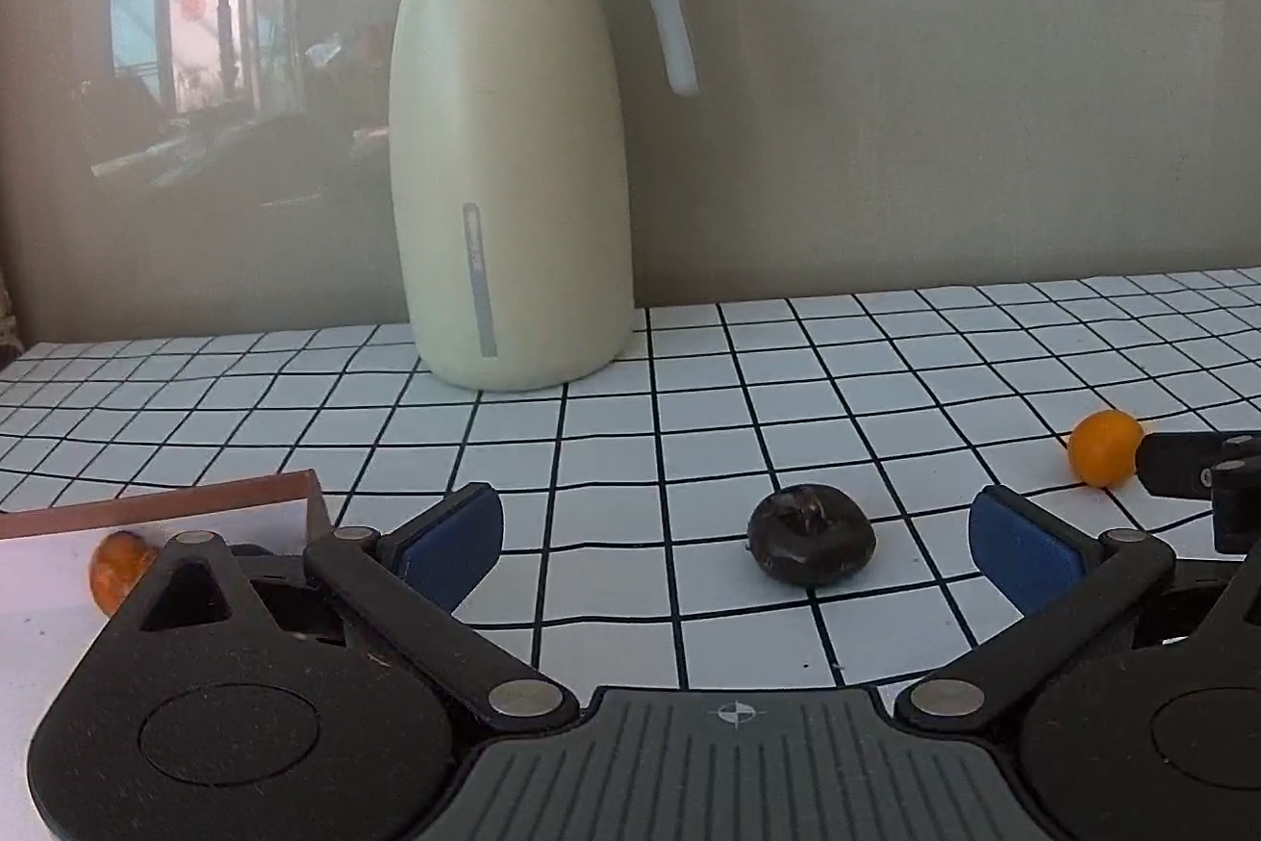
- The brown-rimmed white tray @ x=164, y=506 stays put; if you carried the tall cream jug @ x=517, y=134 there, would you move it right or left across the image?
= left
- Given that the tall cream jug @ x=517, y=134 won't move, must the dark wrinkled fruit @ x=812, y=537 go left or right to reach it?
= left
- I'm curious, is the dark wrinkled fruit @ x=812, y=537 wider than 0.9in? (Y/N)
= Y
